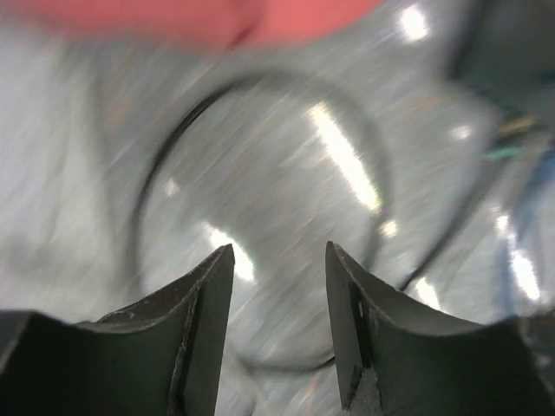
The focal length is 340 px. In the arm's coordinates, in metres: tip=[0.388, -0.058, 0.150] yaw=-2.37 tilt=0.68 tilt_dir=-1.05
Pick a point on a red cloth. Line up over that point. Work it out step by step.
Red cloth: at (214, 23)
Going straight down, the gripper lands at: (247, 195)
Gap right in the image ≈ -0.021 m
Gap up in the image ≈ 0.126 m
Image right, in the arm's axes = (cos(yaw), sin(yaw)) = (cos(-2.37), sin(-2.37)) = (-0.717, -0.697)
Image up, in the arm's axes = (-sin(yaw), cos(yaw)) = (0.697, -0.717)
Move = gap right × image right + gap up × image up = -0.021 × (-0.717, -0.697) + 0.126 × (0.697, -0.717) = (0.103, -0.076) m
Target = tip + move = (0.388, -0.058) + (0.103, -0.076) = (0.491, -0.134) m
Distance to move = √(0.103² + (-0.076)²) = 0.128 m
Lined up before the move (within 0.02 m)? 0.128 ≥ 0.02, so no
